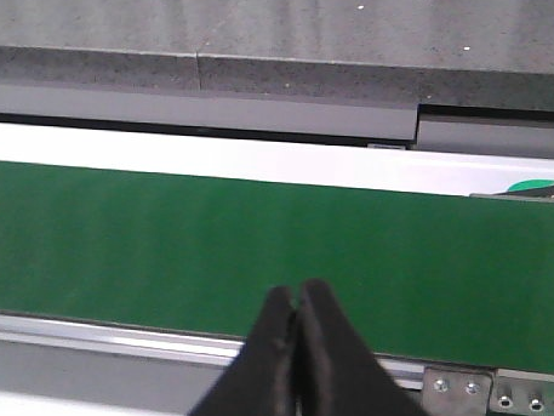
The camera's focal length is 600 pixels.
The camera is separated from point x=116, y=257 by 38 centimeters.
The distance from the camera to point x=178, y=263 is 38 centimeters.
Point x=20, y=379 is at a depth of 40 centimeters.
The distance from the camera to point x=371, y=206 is 42 centimeters.
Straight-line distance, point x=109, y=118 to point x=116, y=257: 31 centimeters.
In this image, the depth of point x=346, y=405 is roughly 7 centimeters.
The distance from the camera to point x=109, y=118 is 66 centimeters.
